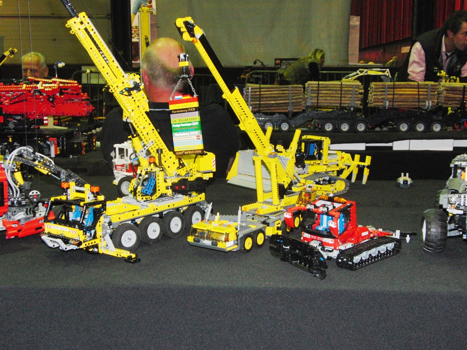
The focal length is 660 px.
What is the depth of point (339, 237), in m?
1.388
